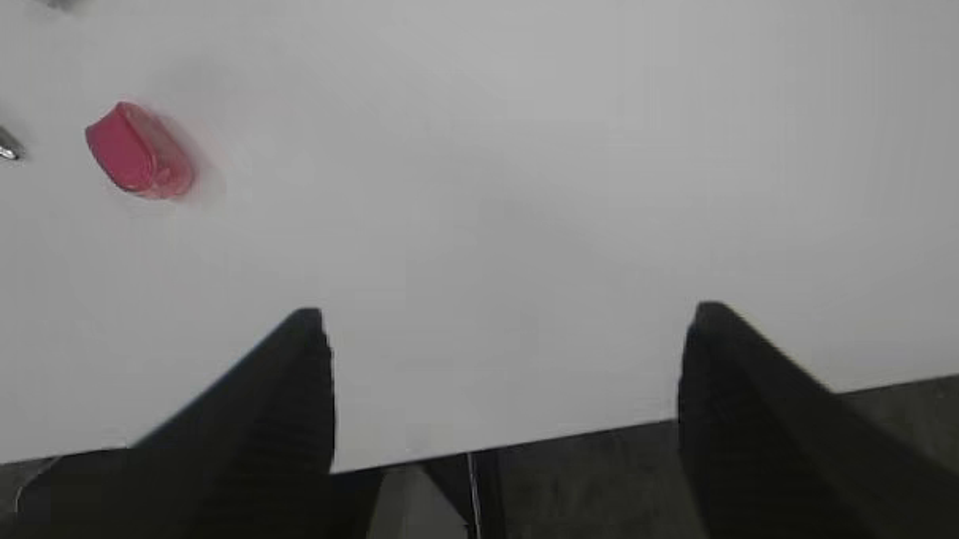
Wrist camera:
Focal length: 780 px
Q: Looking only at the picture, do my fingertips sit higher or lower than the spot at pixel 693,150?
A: lower
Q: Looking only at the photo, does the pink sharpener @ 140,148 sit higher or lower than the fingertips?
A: higher
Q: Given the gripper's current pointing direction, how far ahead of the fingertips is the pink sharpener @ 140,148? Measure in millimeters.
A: 172
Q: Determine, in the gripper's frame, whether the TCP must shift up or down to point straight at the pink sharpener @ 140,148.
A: down
